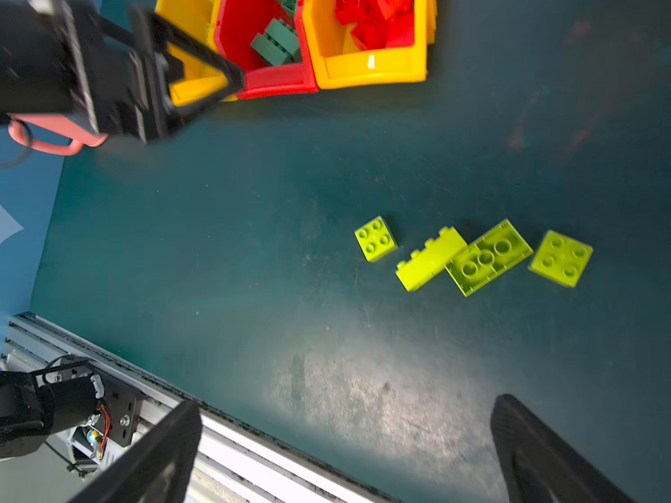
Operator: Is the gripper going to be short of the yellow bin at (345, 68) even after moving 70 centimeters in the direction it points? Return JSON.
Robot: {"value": false}
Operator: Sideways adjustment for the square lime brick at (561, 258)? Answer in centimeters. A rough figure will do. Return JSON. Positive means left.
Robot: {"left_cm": -18}
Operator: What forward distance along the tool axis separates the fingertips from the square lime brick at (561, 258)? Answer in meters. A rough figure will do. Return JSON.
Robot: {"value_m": 0.16}
